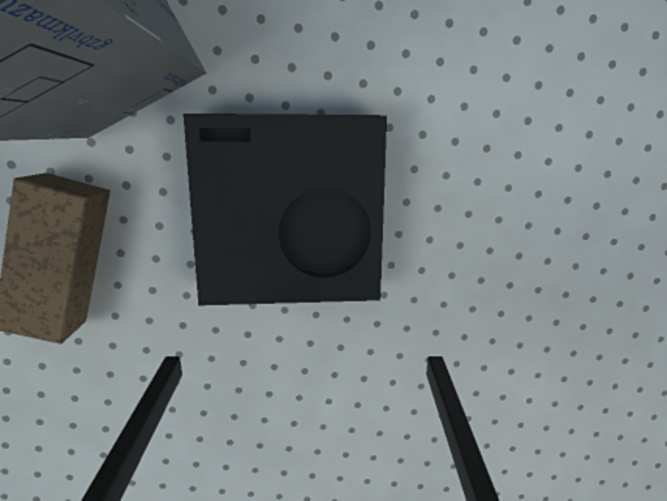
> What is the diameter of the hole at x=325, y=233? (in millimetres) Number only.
44
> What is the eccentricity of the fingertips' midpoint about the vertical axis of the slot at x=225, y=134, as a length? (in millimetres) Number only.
90
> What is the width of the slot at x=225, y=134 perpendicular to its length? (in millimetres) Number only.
6
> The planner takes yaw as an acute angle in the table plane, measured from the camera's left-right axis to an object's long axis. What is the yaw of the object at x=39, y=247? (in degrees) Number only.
73
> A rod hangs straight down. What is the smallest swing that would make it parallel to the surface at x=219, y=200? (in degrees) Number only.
90
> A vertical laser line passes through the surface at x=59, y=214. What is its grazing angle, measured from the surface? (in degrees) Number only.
90
